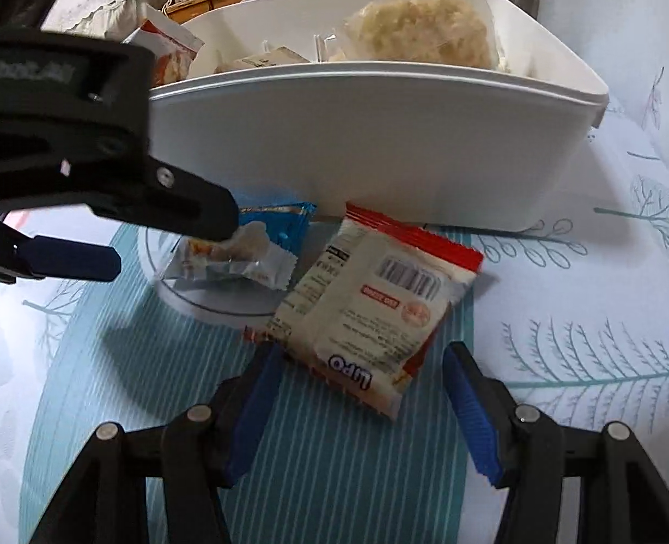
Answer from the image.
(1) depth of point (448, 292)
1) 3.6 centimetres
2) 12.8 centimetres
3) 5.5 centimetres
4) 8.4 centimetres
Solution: 2
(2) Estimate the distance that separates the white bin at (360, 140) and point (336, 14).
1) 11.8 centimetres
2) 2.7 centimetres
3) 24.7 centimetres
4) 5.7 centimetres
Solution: 3
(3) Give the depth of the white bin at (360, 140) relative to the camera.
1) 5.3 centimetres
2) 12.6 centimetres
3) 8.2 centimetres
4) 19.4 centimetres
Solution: 2
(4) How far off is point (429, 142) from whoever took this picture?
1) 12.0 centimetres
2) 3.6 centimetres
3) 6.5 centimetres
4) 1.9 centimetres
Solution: 1
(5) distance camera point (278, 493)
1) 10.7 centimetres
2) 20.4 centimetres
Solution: 1
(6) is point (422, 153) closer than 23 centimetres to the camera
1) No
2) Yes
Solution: 2
